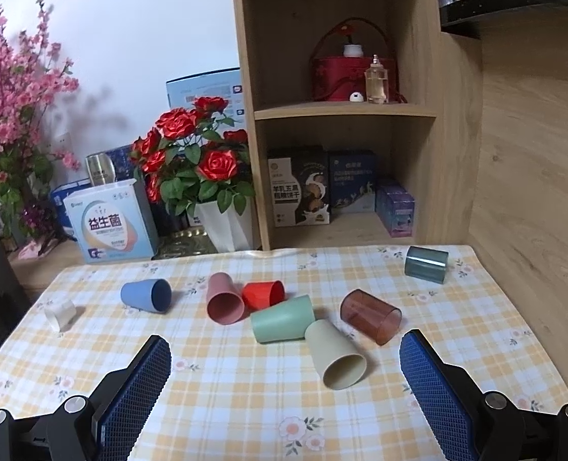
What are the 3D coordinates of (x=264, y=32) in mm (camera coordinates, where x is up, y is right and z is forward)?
(619, -59, 831)

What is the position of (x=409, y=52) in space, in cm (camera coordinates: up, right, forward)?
(47.9, 32.9, 68.4)

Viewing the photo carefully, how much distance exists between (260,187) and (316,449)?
1.770 feet

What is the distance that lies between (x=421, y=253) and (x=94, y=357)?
0.721 meters

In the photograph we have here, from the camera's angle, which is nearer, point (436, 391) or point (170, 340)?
point (436, 391)

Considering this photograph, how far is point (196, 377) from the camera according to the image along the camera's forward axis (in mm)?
458

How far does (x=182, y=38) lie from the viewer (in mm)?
856

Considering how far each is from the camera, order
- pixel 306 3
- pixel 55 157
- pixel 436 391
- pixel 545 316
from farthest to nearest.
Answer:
1. pixel 55 157
2. pixel 306 3
3. pixel 545 316
4. pixel 436 391

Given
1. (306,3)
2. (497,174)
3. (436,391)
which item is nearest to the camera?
(436,391)

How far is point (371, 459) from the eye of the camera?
0.309m

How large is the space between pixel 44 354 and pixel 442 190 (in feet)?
3.301

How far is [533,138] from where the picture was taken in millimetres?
435

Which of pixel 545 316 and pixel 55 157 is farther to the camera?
pixel 55 157

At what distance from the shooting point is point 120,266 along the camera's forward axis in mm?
806

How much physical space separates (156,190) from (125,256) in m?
0.324

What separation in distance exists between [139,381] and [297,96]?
96.4 cm

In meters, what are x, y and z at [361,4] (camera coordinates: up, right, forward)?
(0.710, 0.237, 0.767)

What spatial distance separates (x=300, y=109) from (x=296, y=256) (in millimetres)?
346

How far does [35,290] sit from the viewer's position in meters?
0.826

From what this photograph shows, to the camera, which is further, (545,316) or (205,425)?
(545,316)

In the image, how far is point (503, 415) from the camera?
0.188ft

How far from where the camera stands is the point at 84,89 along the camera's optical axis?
917mm

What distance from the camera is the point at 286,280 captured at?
691 millimetres
